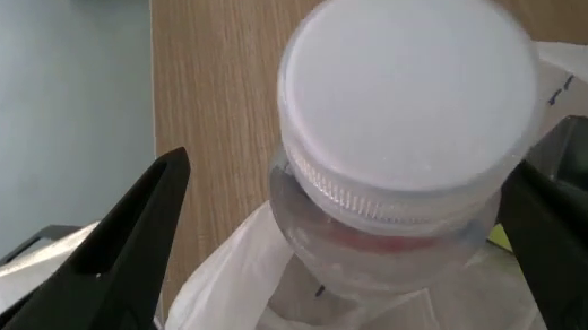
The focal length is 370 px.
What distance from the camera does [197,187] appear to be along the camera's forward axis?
0.26 metres

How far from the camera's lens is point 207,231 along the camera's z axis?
9.74 inches

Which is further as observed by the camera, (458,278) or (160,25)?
(160,25)

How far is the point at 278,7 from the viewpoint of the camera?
0.32 metres

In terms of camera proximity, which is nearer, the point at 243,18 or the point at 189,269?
the point at 189,269

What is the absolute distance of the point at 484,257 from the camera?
0.22 metres

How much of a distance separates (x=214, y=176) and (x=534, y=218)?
8.25 inches

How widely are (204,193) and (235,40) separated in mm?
137

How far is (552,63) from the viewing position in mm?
179

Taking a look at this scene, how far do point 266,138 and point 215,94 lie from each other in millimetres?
60

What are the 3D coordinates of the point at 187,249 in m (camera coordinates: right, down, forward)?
(-0.070, 0.056, 0.244)

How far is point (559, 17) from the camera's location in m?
0.28

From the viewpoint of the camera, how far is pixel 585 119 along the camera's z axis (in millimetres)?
141

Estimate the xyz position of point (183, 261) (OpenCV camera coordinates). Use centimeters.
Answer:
(-7.2, 6.3, 24.1)

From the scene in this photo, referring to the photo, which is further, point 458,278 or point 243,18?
point 243,18

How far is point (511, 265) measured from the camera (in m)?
0.21

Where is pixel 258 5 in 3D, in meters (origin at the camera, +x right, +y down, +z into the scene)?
(-0.031, -0.140, 0.328)

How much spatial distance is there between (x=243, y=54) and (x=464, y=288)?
235 millimetres

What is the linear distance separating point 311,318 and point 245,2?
0.27 m

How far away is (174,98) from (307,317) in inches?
7.60

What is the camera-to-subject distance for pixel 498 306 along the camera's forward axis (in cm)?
20.6
